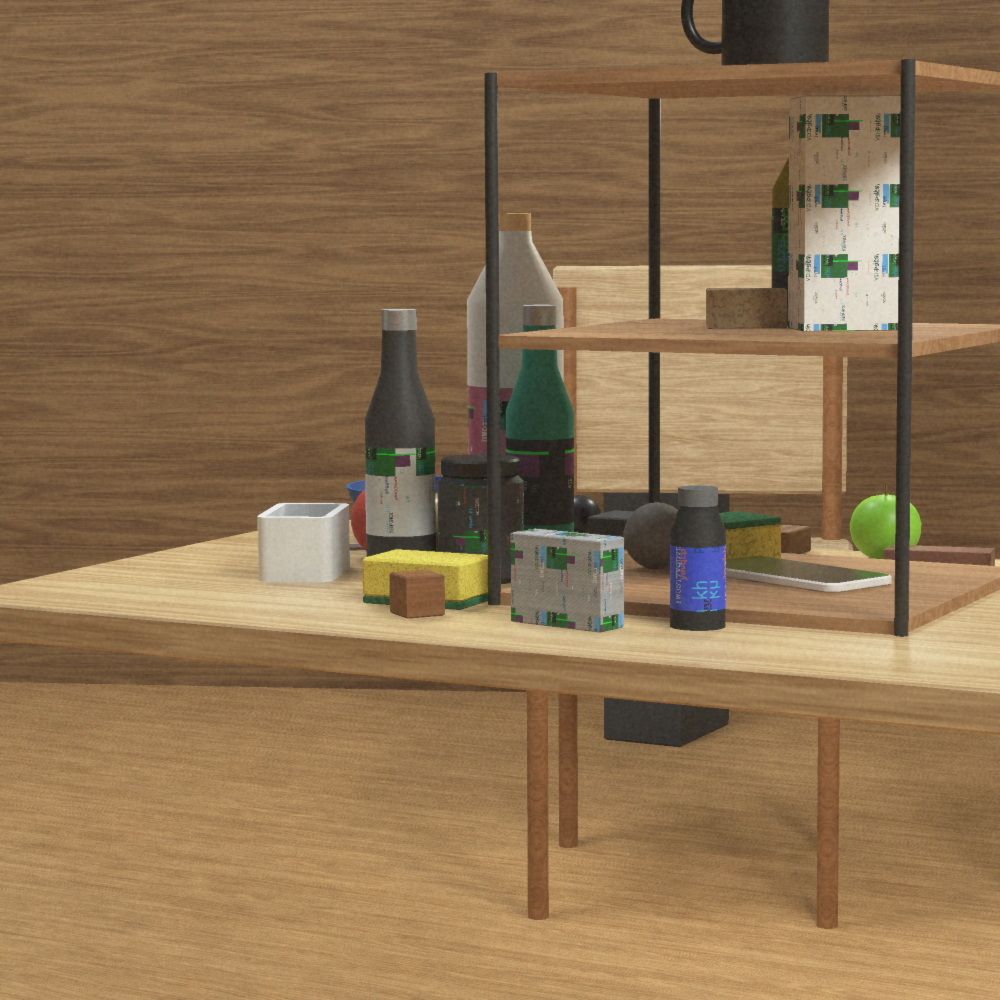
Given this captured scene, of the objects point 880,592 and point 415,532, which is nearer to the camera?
point 880,592

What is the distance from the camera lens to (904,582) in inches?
74.50

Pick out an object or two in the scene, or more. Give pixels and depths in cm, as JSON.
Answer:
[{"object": "bottle", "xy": [542, 431], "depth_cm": 223.2}]

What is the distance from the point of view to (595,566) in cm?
191.9

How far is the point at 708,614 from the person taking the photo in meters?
1.93

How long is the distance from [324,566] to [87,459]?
2.91m

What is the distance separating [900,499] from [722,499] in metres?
2.67

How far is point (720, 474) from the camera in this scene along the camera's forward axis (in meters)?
3.68

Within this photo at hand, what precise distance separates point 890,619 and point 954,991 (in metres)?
1.28

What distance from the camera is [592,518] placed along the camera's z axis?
2390 millimetres

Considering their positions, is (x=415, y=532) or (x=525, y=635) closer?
(x=525, y=635)

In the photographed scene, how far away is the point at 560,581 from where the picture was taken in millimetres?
1941

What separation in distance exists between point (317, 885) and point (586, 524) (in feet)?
4.22

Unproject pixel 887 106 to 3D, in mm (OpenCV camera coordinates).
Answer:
(310, -314, 2047)

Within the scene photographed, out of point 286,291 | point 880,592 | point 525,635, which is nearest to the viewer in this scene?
point 525,635

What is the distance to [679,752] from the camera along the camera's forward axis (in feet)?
14.44

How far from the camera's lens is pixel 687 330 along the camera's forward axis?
2094 mm

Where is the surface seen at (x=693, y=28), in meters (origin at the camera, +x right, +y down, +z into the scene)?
(0.157, -0.383, 2.083)
